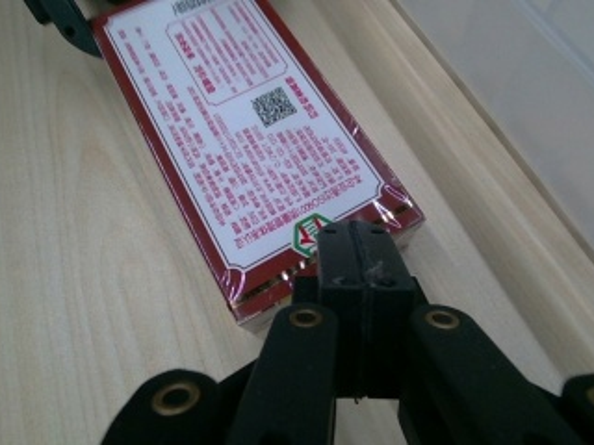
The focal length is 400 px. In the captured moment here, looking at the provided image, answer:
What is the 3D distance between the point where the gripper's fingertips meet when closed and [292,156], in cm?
3.0

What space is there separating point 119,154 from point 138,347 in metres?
0.074

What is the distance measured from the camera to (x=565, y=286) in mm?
121

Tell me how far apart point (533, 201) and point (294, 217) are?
0.275 ft

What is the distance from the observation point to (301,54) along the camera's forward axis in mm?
135

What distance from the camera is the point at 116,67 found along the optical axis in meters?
0.138

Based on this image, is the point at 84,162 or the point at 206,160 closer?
the point at 206,160

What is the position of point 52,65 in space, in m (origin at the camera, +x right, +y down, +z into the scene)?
(-0.106, -0.068, 0.178)

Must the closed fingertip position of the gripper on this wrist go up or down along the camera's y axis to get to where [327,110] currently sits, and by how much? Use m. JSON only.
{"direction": "up", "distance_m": 0.042}

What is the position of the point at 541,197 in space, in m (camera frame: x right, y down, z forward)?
(0.083, -0.008, 0.134)

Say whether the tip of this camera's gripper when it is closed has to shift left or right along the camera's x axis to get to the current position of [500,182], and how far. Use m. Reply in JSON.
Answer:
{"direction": "right", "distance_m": 0.058}

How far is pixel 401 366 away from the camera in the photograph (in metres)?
0.072

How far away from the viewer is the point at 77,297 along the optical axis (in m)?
0.135

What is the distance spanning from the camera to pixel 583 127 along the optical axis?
0.330 ft

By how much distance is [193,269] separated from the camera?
13.5 cm

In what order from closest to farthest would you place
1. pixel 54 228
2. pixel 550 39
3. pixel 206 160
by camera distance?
pixel 550 39 → pixel 206 160 → pixel 54 228

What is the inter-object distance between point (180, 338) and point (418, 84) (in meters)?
0.127

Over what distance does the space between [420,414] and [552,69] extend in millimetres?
92

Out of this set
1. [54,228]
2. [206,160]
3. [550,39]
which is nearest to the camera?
[550,39]

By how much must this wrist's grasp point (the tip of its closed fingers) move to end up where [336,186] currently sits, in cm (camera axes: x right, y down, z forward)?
(-0.1, -1.7, 0.3)

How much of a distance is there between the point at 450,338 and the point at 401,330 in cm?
1.1

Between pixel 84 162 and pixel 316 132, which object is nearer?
pixel 316 132

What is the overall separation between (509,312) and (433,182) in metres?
0.048

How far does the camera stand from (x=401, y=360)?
72mm

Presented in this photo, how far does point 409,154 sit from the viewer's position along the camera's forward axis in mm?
144

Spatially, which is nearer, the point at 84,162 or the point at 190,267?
the point at 190,267

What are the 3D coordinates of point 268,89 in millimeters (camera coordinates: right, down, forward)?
(-9, -43, 130)
